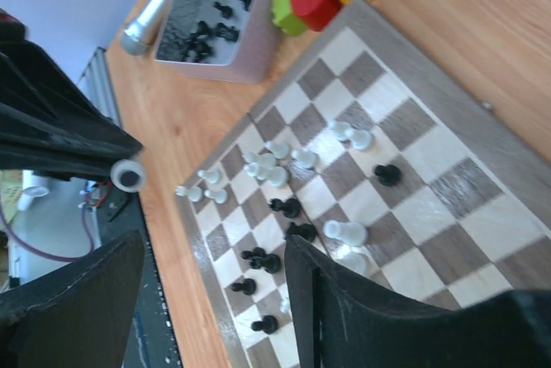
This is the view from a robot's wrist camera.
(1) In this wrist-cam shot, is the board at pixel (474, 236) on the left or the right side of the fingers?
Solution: right
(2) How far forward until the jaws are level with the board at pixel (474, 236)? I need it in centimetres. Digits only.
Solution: 3.9
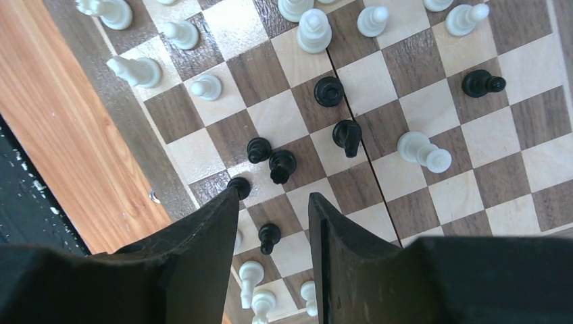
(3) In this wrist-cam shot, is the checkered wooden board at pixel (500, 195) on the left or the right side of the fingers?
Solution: right
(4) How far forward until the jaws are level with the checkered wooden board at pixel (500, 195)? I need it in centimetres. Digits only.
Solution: 2.1
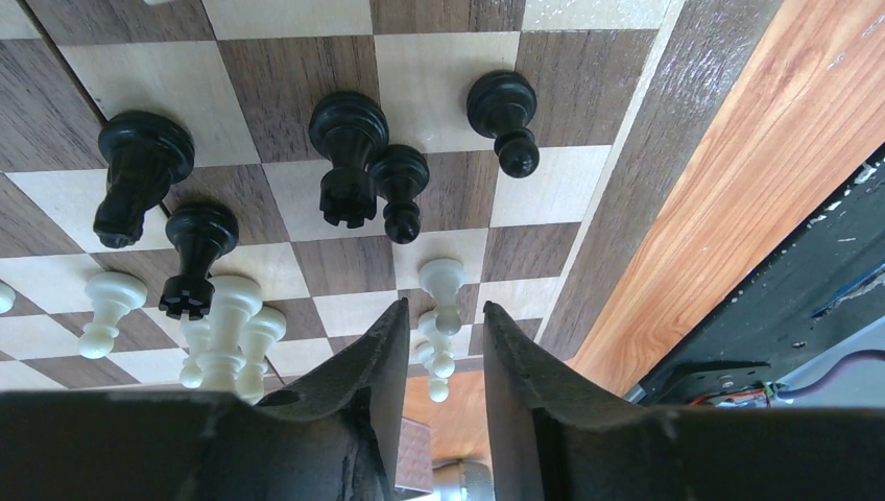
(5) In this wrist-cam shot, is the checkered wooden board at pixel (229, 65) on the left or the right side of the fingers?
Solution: left
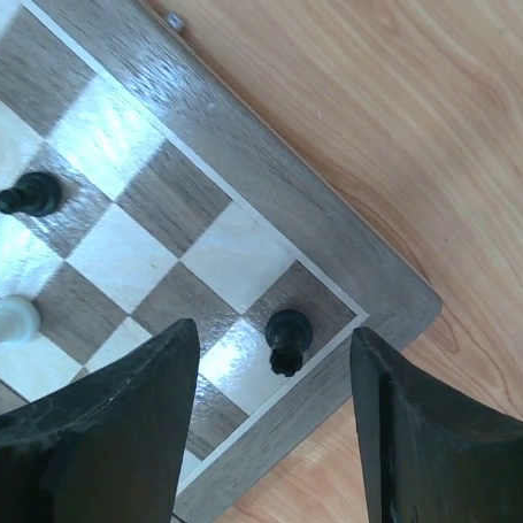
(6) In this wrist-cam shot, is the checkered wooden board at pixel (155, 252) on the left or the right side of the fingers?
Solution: left
